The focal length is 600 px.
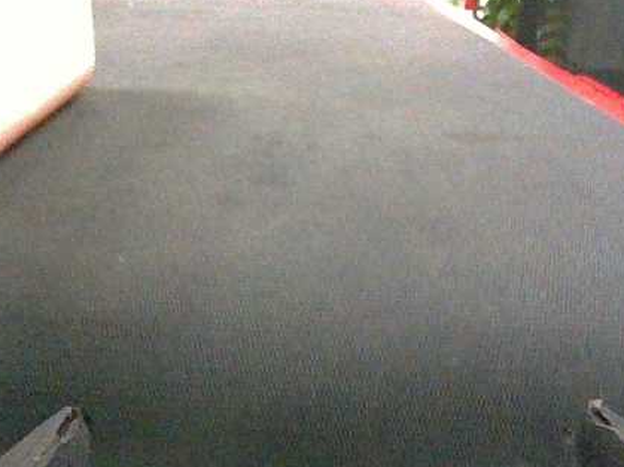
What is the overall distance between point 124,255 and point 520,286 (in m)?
0.148

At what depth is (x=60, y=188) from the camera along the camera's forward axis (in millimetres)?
280

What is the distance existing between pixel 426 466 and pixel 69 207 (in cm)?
18.3

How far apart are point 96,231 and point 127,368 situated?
75 mm

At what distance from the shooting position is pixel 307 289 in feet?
0.699

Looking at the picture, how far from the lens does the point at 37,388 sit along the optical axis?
0.187 meters

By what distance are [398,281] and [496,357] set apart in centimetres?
4.3

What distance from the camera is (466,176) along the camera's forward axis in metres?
0.313

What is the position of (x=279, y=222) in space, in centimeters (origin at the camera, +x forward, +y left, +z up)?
(25.6, 1.5, 0.4)

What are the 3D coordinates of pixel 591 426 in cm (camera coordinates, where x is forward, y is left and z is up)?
(9.5, -4.4, -3.1)

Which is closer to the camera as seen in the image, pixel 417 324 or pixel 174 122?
pixel 417 324

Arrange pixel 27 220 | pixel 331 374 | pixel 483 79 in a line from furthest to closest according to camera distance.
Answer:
pixel 483 79 > pixel 27 220 > pixel 331 374

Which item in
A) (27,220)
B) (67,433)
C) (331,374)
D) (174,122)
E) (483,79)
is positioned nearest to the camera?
(67,433)

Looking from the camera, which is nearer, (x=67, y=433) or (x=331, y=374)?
(x=67, y=433)

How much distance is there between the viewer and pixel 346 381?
19.1cm

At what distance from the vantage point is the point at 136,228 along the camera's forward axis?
9.71 inches

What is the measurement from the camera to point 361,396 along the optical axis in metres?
0.190

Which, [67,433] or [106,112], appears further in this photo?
[106,112]

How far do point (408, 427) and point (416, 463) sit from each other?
1.3cm

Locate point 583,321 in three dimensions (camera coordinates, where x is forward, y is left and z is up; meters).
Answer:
(0.206, -0.091, -0.030)

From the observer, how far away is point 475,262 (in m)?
0.232

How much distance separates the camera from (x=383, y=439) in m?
0.189

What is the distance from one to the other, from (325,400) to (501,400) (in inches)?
2.23
